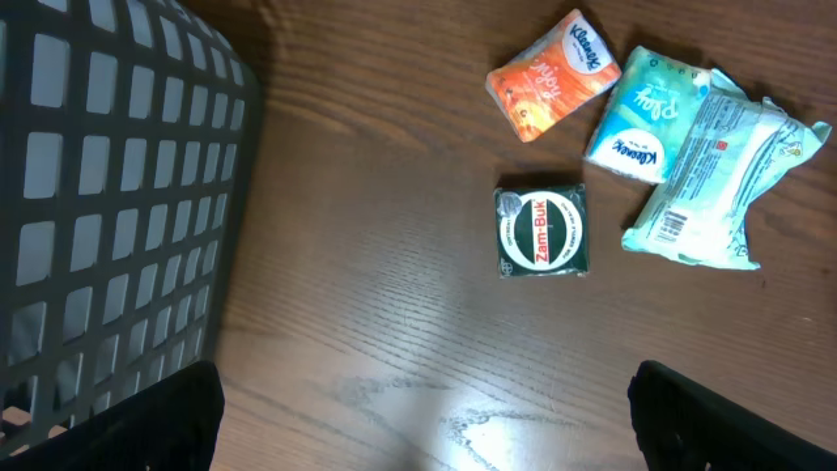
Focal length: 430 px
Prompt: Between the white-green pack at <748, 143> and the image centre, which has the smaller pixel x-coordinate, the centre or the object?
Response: The centre

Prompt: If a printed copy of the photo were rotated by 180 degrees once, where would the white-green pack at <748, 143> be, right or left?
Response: Left

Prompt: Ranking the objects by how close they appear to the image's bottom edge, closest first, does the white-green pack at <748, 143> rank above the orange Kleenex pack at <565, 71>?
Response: Yes

